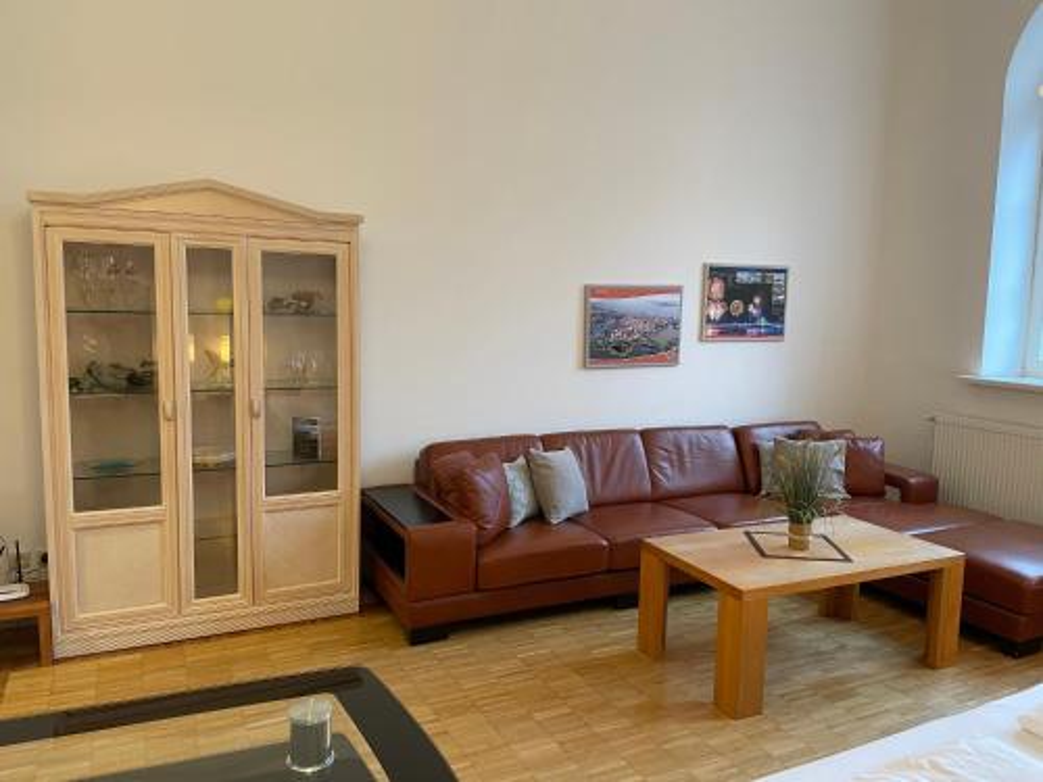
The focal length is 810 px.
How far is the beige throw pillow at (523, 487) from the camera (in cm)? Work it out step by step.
Opposite edges: (518, 457), (525, 522)
Actual size ≈ 32.8 cm
Size in the image = sqrt((525 - 518)^2 + (522 - 457)^2) = 65 px
Depth = focal length * actual size / size in the image = 810 * 32.8 / 65 = 408.7 cm
